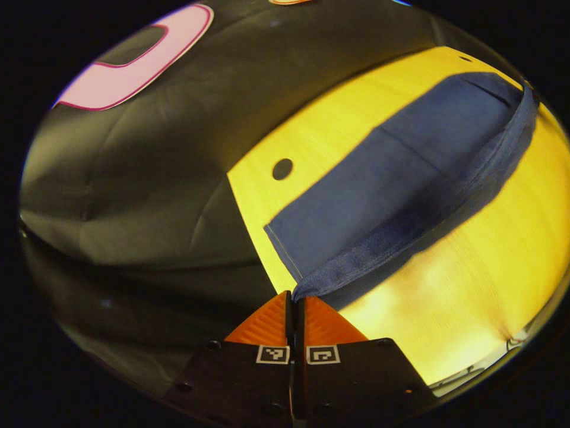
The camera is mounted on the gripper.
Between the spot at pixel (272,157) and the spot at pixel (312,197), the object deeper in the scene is the spot at pixel (272,157).
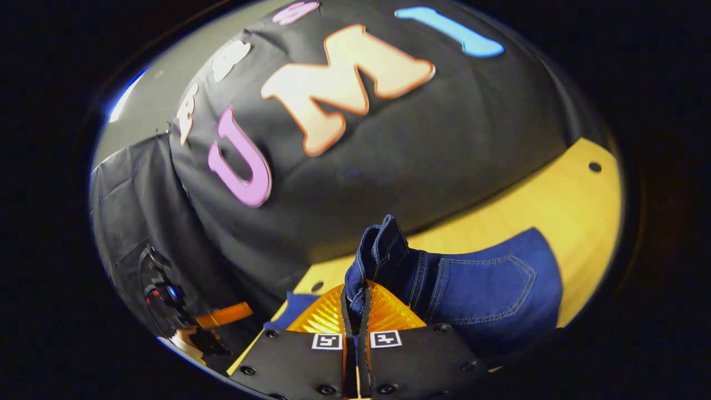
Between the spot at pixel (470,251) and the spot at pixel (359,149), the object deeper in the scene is the spot at pixel (359,149).
